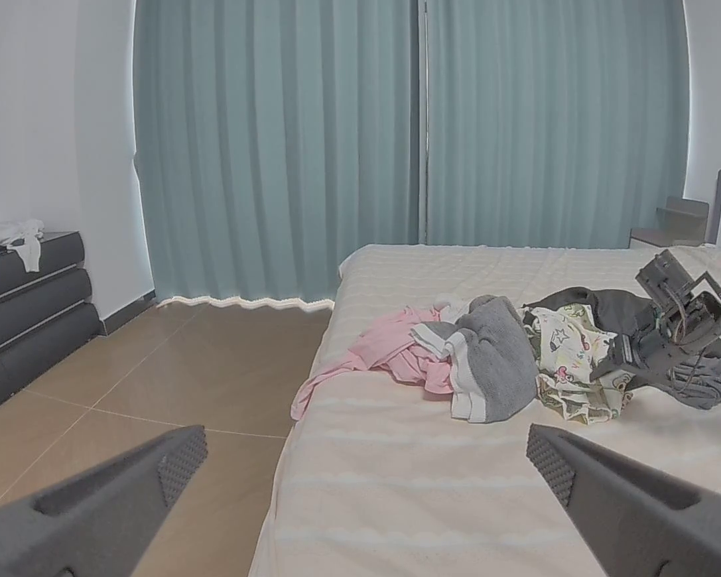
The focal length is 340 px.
less depth (the surface at (377, 225) vs the surface at (194, 346)) = surface at (194, 346)
the surface at (194, 267) depth (from camera) (m) = 1.94
Distance (the surface at (166, 241), the surface at (377, 225)) (m) = 1.24
true distance the surface at (660, 224) to the surface at (408, 239) (m) = 1.69
depth separation the surface at (584, 93) to the surface at (660, 224) (m) = 0.27
camera-to-surface at (408, 239) distance (m) = 1.79
camera-to-surface at (166, 241) distance (m) = 1.86
the surface at (584, 93) to the surface at (194, 346) dist (m) = 2.39
